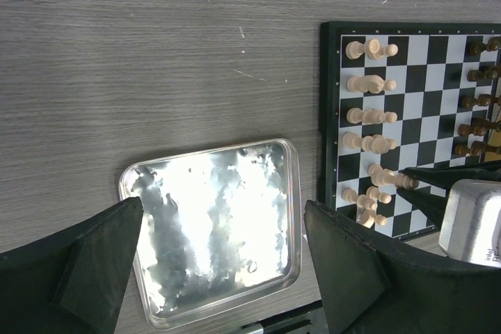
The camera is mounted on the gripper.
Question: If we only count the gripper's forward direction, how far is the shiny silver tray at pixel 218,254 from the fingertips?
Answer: 5.7cm or so.

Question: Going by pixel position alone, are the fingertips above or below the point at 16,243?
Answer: The fingertips appear above the point at 16,243 in the photo.

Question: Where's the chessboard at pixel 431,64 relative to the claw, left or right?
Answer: right

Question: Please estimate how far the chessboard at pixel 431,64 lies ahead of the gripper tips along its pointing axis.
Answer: 24.2cm more.

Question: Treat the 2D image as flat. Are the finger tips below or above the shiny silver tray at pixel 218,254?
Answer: The finger tips appear above the shiny silver tray at pixel 218,254 in the 2D image.

